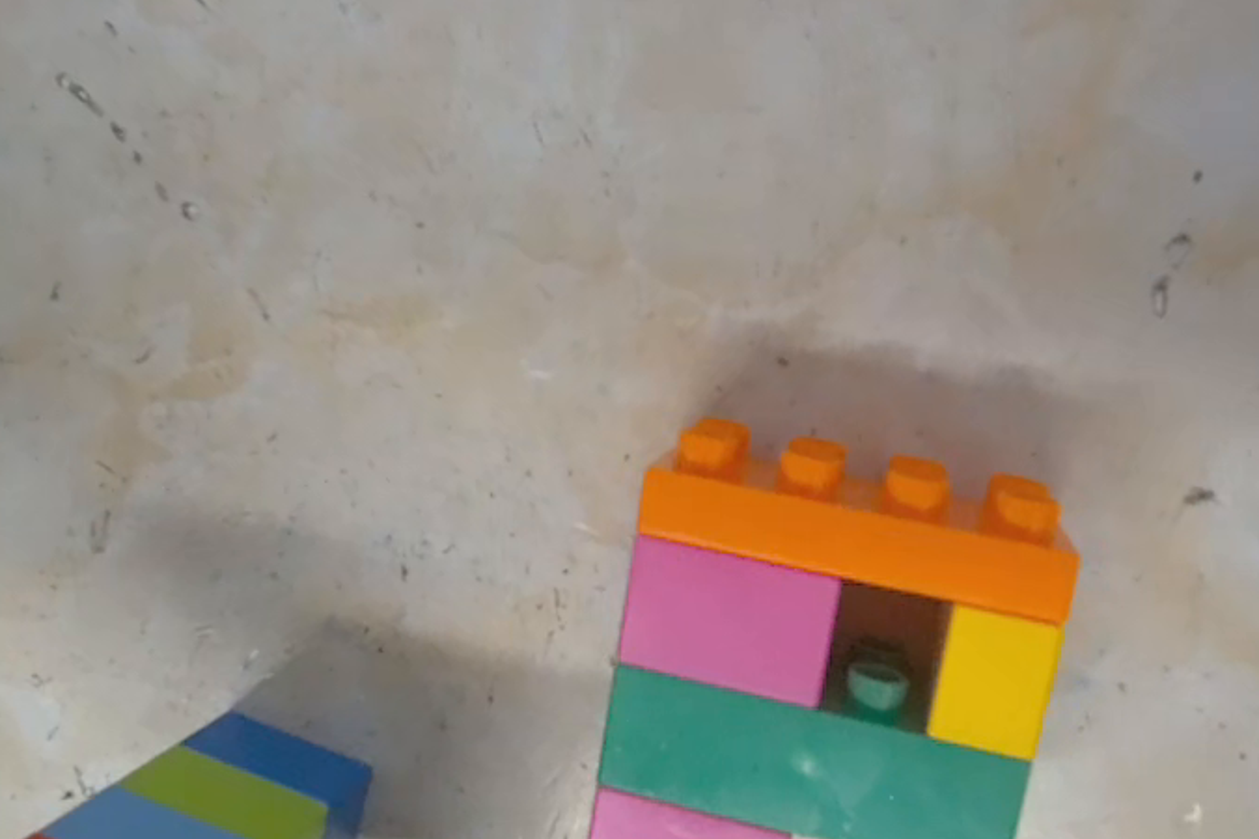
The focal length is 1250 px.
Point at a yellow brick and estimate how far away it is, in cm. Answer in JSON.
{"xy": [1004, 655], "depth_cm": 17.6}
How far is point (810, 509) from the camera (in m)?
0.179
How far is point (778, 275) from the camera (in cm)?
20.4
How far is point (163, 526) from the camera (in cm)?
23.6
